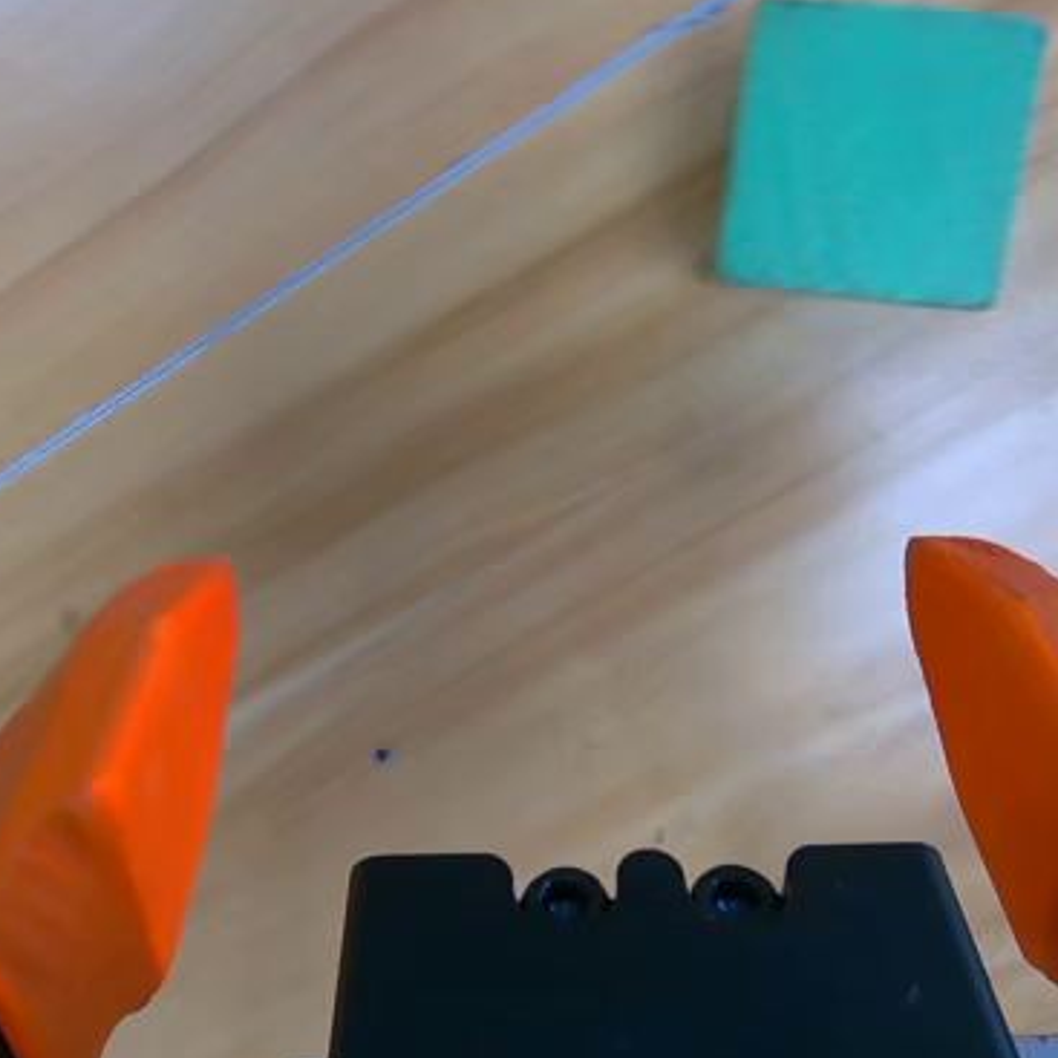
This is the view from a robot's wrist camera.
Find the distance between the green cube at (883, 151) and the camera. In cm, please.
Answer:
About 16.0 cm.
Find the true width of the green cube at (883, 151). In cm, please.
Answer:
About 4.1 cm.
